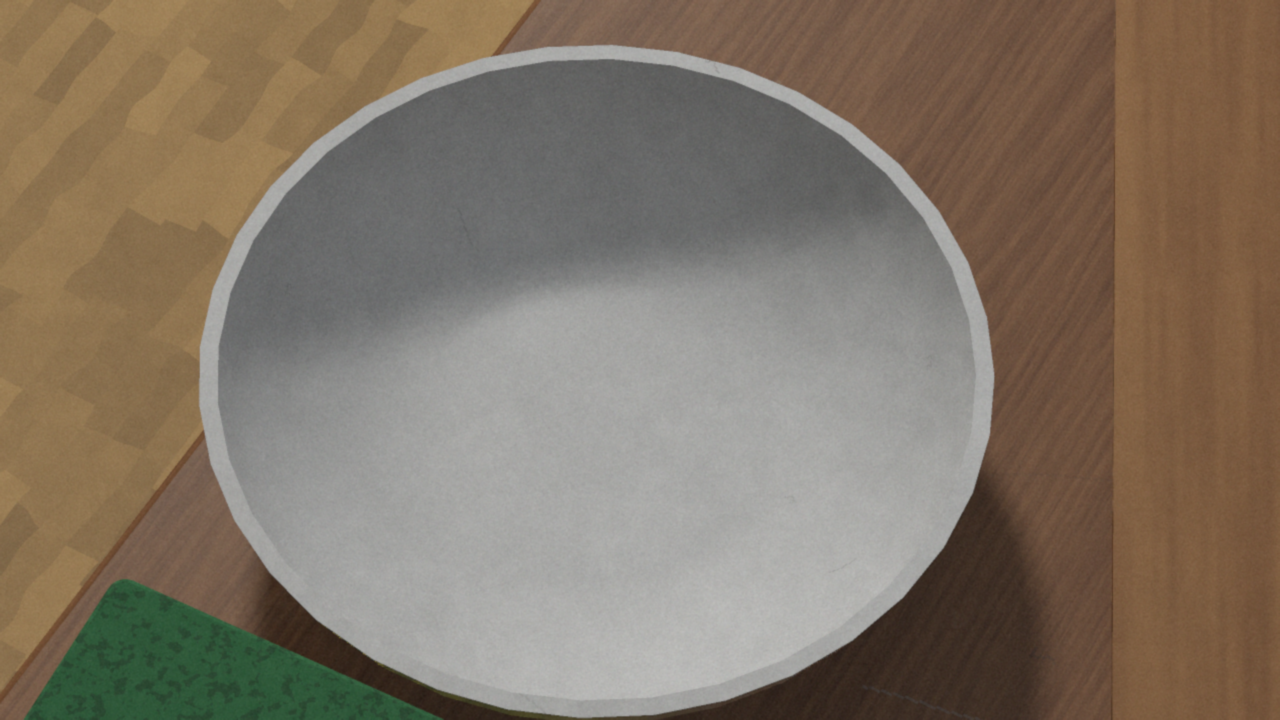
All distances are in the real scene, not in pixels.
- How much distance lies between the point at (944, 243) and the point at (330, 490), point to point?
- 11.2 cm
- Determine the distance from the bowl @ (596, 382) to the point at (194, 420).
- 91.1 cm
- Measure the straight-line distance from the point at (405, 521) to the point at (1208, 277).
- 15.1 cm
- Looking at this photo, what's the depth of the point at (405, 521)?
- 59.6 cm
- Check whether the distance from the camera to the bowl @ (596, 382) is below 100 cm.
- Yes
